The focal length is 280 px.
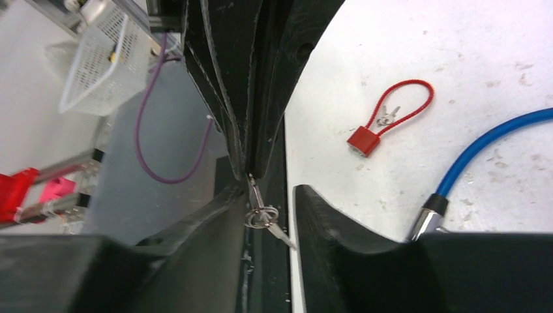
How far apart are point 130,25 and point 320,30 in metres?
0.816

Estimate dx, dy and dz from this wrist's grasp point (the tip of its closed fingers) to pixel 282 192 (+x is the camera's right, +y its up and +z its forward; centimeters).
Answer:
(1.4, -3.6, 27.6)

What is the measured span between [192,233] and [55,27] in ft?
9.479

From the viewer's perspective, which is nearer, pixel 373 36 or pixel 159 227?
pixel 373 36

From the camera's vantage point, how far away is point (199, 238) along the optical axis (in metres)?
0.080

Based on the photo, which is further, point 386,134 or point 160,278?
point 386,134

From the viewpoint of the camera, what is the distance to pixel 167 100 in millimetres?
701

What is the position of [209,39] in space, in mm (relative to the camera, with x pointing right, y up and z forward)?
(-24, 43, 104)

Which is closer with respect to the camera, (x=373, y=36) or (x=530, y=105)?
(x=530, y=105)

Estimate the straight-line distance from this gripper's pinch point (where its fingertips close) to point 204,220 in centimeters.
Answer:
6.0

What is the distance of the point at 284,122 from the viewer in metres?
0.487

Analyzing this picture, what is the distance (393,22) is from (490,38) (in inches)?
5.75

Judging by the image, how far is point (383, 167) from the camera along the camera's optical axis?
1.215ft

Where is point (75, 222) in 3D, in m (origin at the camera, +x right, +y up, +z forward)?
(-0.467, -0.155, 0.658)

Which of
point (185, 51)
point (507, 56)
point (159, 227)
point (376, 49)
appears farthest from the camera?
point (159, 227)

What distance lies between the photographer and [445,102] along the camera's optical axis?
370 millimetres

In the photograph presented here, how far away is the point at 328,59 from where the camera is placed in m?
0.504

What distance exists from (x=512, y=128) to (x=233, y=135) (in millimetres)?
329

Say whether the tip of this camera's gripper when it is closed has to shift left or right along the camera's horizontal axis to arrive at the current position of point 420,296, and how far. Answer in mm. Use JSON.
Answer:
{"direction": "right", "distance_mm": 19}

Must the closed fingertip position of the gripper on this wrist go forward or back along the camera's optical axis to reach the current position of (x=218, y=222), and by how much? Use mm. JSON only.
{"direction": "back", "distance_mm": 54}

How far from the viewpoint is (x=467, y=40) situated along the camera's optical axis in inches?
15.50

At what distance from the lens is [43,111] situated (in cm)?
185.1

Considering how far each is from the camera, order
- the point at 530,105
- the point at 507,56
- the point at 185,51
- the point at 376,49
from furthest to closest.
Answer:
1. the point at 376,49
2. the point at 507,56
3. the point at 530,105
4. the point at 185,51

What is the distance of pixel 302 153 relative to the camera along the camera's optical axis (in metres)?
0.441

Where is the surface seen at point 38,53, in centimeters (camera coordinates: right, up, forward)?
(-165.8, 71.9, 196.6)

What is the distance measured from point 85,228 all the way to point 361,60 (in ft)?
2.202

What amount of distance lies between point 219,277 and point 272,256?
1.117ft
